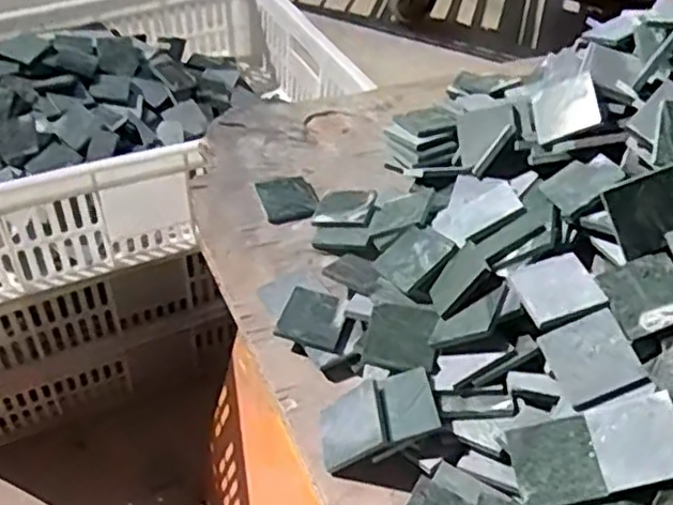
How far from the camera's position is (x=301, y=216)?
2.139 feet

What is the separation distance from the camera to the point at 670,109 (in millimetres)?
485

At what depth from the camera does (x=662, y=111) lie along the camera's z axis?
1.597ft

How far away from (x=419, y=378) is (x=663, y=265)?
0.583 ft

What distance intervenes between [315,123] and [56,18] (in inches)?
15.58

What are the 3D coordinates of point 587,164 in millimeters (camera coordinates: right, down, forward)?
(184, -64, 532)

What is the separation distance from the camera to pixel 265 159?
70.3cm

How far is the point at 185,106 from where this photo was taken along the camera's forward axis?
3.180ft

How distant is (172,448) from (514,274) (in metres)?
0.668

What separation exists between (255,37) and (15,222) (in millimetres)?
513

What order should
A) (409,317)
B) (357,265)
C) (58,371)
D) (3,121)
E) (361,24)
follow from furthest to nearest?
(361,24) > (58,371) > (3,121) > (357,265) > (409,317)

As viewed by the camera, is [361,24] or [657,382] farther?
[361,24]

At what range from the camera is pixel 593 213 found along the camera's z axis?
50.7 centimetres

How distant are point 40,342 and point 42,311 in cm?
6.3

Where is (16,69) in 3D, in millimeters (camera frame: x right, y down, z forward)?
(-387, -222, 881)

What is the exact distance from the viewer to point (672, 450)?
1.341ft

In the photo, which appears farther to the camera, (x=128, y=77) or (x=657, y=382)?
(x=128, y=77)

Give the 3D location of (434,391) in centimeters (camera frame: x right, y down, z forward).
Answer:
(6.8, 9.5, 49.3)

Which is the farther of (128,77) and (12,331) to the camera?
(128,77)

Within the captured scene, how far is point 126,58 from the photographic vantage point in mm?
942

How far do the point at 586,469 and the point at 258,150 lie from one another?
0.436m

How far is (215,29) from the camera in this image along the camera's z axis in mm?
1083

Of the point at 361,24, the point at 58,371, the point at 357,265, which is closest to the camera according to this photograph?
the point at 357,265
